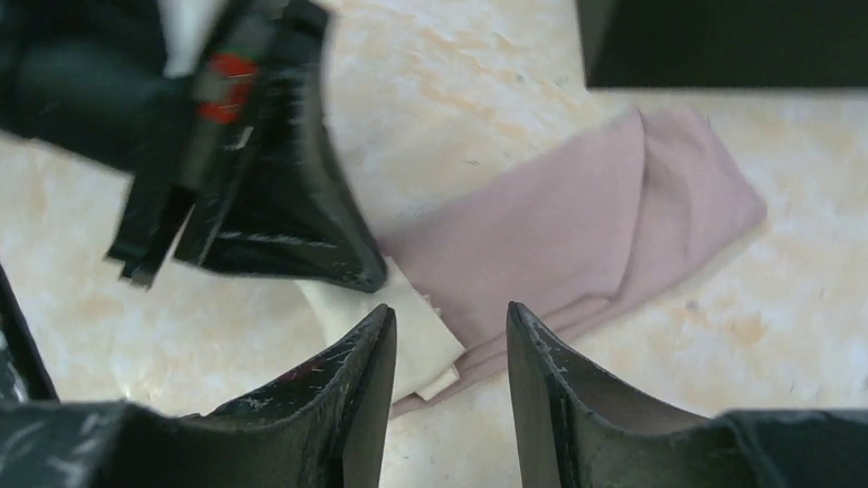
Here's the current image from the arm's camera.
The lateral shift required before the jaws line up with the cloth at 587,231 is 2.7 inches right.
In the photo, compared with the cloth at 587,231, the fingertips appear lower.
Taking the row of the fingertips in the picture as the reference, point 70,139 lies above it.
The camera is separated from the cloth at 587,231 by 10.2 inches.
